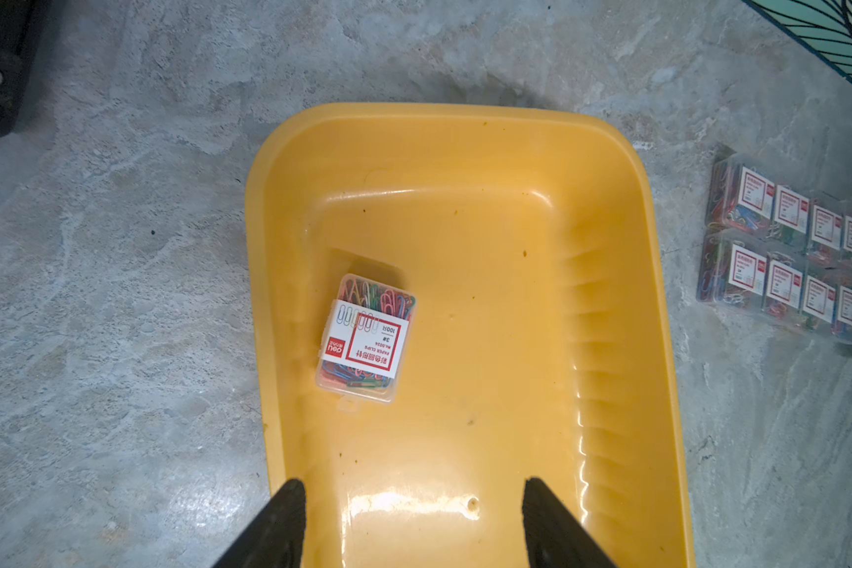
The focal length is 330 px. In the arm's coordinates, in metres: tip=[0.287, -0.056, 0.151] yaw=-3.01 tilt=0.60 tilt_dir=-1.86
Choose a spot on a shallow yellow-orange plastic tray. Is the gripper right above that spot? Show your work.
Shallow yellow-orange plastic tray: at (489, 208)
Going straight down, the gripper lands at: (361, 401)
Error right in the picture ≈ 0.102 m
Error up in the picture ≈ 0.132 m
Picture right, in the arm's axes = (cos(yaw), sin(yaw)) = (cos(-3.01), sin(-3.01)) = (-0.991, -0.131)
Picture up, in the arm's axes = (-sin(yaw), cos(yaw)) = (0.131, -0.991)
Move = error right · picture right + error up · picture up = 0.102 · (-0.991, -0.131) + 0.132 · (0.131, -0.991) = (-0.084, -0.144) m
Goal = tip + move = (0.287, -0.056) + (-0.084, -0.144) = (0.203, -0.200) m
Distance to move = √((-0.084)² + (-0.144)²) = 0.167 m
Lined up (within 0.02 m)? 0.167 ≥ 0.02, so no
